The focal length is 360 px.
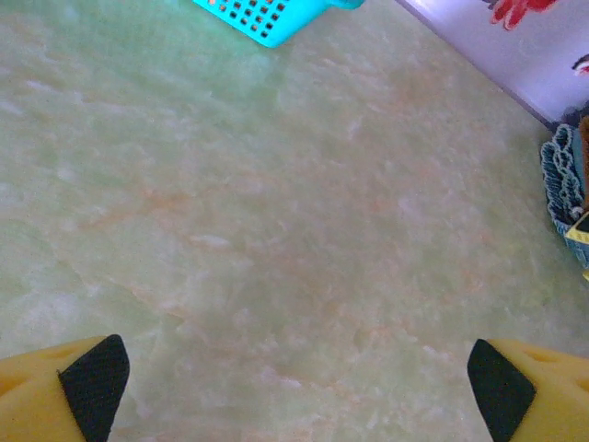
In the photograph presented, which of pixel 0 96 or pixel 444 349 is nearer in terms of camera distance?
pixel 0 96

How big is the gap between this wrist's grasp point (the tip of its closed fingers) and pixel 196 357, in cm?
17.7

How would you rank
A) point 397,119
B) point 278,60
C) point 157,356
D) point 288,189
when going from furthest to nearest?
point 397,119
point 278,60
point 288,189
point 157,356

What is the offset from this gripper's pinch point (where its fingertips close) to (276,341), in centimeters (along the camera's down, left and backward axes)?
(6.2, 1.5, -18.1)

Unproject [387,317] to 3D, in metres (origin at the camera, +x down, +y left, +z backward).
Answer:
(0.089, -0.086, -0.333)

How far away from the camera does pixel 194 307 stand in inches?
10.02

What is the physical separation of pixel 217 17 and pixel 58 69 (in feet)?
0.486

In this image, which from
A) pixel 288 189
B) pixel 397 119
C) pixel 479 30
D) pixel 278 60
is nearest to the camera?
pixel 288 189

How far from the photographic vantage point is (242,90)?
0.330 m

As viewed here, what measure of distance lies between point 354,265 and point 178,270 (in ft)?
0.517

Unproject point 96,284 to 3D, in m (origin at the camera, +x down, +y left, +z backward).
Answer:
(0.041, 0.127, -0.230)

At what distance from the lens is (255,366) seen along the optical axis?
262 millimetres

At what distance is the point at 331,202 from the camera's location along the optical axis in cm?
34.2

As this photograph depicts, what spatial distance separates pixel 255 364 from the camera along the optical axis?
0.862 ft

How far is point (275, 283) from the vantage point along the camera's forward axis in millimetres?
290

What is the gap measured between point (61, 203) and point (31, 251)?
0.035m

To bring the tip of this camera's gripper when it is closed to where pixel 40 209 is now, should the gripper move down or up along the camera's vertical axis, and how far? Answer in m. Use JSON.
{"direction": "up", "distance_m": 0.037}

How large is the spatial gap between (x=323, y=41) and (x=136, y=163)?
258mm

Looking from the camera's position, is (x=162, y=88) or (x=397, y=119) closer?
(x=162, y=88)

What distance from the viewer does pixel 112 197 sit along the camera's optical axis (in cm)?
25.0

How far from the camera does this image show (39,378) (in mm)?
68

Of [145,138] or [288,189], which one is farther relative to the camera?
[288,189]

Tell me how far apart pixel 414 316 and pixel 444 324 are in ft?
0.138

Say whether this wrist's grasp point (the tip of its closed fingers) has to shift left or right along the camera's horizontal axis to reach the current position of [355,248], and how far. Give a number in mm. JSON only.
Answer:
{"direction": "right", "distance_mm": 56}

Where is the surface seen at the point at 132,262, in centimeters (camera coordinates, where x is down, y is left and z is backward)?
(2.9, 11.0, -24.4)

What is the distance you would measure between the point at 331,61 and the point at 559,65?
0.391 metres

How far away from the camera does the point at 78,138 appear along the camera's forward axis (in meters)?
0.250
